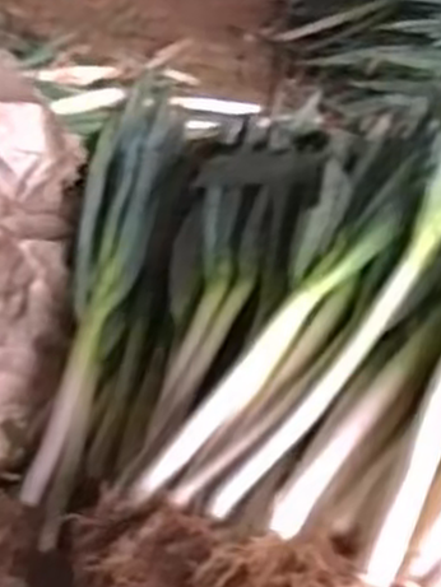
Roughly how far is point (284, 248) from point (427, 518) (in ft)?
1.60

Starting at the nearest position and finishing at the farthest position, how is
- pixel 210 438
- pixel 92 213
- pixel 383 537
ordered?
pixel 383 537 < pixel 210 438 < pixel 92 213

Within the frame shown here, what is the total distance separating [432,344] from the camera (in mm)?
1058

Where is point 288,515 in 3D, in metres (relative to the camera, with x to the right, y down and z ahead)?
(0.062, 0.202, 0.885)

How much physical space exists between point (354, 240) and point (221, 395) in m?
0.26

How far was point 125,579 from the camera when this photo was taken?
90.8cm

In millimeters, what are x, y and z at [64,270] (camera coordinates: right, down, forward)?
(-231, -33, 1450)

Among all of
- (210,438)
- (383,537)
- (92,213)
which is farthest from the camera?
(92,213)

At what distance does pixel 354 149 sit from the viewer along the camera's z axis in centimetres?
135.3

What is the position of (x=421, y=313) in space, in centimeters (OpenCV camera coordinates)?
(22.2, 2.4, 110.3)

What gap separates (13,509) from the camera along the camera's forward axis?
3.498 feet

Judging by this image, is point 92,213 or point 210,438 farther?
point 92,213

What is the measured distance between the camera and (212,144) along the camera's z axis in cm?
168.4

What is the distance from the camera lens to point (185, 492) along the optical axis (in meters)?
0.95

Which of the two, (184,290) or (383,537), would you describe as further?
(184,290)

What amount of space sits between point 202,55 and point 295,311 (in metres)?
1.09

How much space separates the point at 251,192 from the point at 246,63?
78.6 cm

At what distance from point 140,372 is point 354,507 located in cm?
47.4

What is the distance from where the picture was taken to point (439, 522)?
85.7 cm

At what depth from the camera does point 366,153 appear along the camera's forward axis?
1344mm

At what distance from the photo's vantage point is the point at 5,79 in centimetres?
169.4

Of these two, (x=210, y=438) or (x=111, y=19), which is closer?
(x=210, y=438)

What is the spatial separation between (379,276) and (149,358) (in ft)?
1.11
